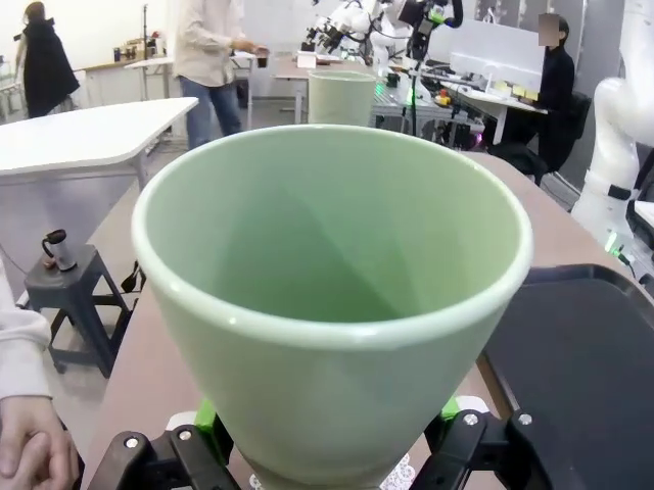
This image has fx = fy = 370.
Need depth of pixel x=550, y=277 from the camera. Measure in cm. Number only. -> 35.1
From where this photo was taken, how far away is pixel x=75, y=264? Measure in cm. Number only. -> 107.0
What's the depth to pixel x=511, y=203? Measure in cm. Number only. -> 7.3
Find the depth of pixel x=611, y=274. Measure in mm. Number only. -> 356
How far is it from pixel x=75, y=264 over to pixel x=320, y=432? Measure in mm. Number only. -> 1318
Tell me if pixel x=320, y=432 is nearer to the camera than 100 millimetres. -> yes
